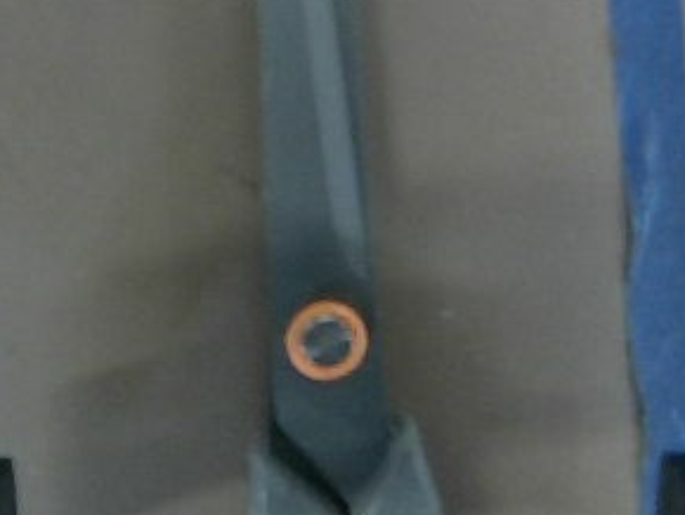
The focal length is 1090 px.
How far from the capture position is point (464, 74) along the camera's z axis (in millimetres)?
142

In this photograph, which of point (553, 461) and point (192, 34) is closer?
point (192, 34)

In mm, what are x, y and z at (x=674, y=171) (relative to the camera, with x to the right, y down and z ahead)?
(44, -12, 150)

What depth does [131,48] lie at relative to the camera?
0.443 ft

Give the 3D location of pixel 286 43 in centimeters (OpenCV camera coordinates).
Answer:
(-0.7, -2.7, 13.6)

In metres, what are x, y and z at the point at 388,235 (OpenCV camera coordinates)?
(0.006, -0.003, 0.146)

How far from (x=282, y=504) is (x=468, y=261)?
41mm

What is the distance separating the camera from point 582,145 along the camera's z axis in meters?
0.147

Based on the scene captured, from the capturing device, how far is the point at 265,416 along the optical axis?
151mm

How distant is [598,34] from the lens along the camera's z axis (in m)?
0.144

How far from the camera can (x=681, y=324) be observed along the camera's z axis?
15.6 centimetres

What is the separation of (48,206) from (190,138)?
0.067 ft

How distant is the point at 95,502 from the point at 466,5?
0.083 metres

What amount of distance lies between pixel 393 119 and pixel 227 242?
0.089 feet

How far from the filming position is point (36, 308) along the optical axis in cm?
14.2

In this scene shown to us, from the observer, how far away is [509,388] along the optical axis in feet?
0.507

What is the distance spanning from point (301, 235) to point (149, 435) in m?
0.034

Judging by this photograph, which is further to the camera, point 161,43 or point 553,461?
point 553,461

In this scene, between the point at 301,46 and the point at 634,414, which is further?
the point at 634,414

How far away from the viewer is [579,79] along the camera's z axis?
145 millimetres
